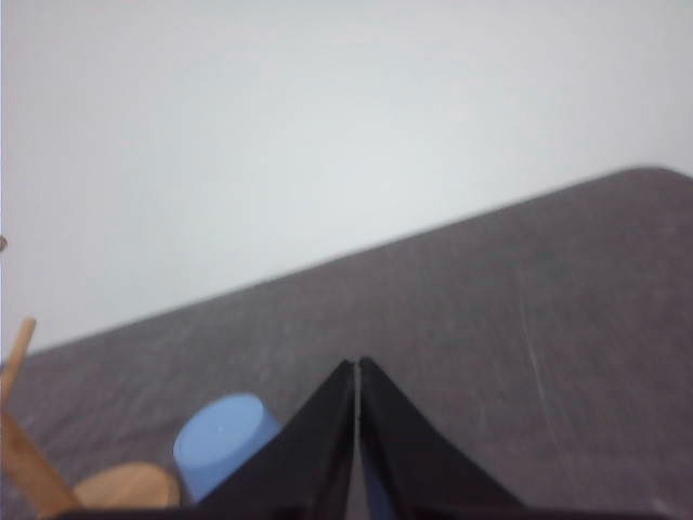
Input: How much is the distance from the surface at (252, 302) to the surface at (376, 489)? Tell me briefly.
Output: Straight line: 0.655 m.
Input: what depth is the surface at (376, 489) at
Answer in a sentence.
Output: Its depth is about 0.094 m.
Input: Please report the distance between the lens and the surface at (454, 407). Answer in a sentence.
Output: It's about 0.399 m away.
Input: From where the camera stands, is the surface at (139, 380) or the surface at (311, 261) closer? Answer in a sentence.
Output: The surface at (139, 380) sits closer.
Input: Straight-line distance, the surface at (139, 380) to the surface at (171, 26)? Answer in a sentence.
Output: My estimate is 0.465 m.
